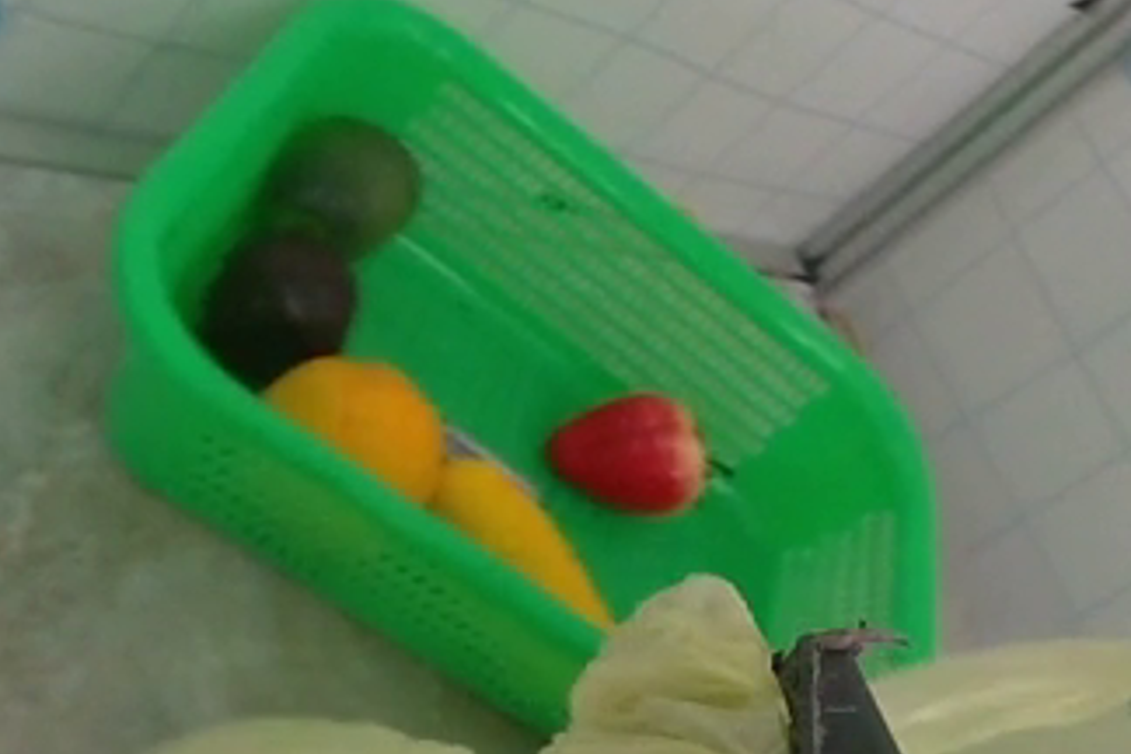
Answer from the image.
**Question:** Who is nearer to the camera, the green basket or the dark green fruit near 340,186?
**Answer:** The dark green fruit.

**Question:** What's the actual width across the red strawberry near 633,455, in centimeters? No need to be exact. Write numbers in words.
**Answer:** Seven centimetres.

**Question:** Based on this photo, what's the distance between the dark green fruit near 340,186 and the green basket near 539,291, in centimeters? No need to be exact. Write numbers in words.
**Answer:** Thirteen centimetres.

